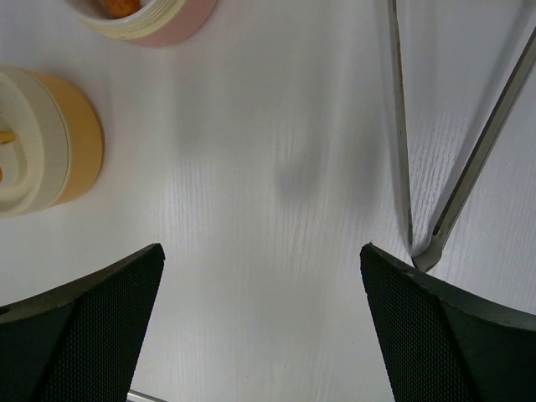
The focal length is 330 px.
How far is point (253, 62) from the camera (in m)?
0.237
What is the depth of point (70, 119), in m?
0.255
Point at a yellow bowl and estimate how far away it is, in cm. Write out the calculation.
Position in the image: (79, 142)
Endpoints: (51, 75), (51, 205)
Span in the image = 205 - 75 = 130 px
Physical span ≈ 10.4 cm
Distance = focal length · physical span / span in the image = 330 · 10.4 / 130 = 26.4 cm
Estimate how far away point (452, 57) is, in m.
0.203
